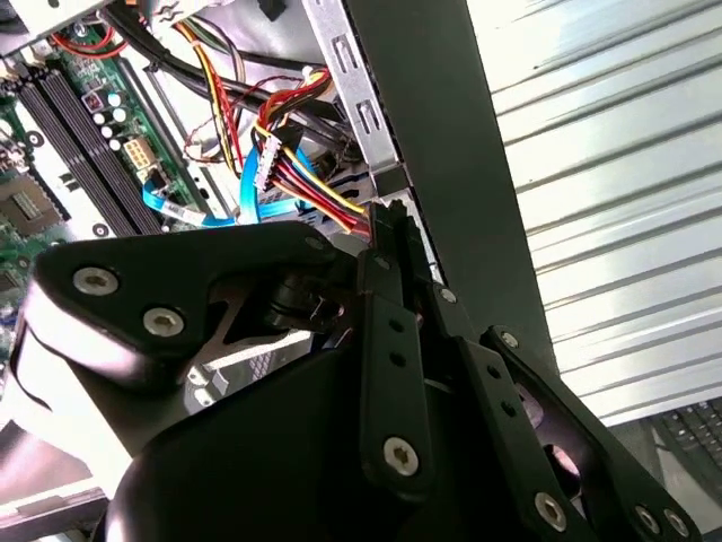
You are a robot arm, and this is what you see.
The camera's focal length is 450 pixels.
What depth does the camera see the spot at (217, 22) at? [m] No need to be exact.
0.29 m
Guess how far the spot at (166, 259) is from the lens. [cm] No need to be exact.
8 cm
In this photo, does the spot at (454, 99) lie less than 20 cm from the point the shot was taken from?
Yes
